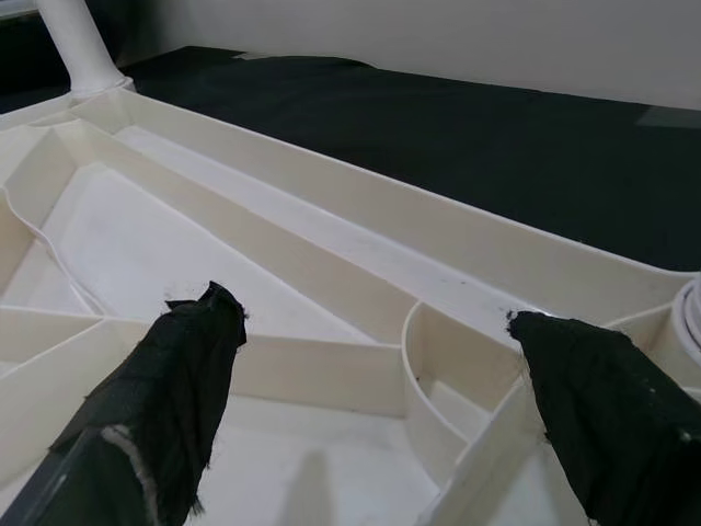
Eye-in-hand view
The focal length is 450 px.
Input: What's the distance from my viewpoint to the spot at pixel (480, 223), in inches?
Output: It's roughly 7.3 inches from the lens.
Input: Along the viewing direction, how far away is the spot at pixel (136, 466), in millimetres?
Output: Somewhere near 59 millimetres.
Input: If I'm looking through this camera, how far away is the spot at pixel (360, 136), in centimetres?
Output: Close to 34.4 centimetres.
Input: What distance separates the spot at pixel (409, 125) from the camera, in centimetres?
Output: I'd say 35.1 centimetres.
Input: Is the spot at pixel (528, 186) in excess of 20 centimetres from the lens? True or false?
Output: True
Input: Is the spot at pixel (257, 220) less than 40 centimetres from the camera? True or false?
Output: True
